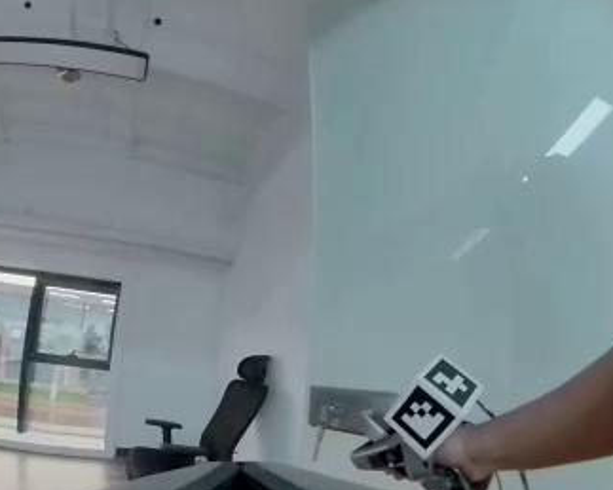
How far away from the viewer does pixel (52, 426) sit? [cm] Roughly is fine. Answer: about 176 centimetres
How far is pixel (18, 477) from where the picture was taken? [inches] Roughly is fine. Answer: about 37 inches
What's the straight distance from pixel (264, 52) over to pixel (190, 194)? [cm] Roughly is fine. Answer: about 167 centimetres
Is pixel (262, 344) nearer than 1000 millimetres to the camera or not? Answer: no
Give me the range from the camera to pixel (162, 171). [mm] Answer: about 3059 millimetres
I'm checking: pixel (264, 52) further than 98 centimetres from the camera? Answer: yes
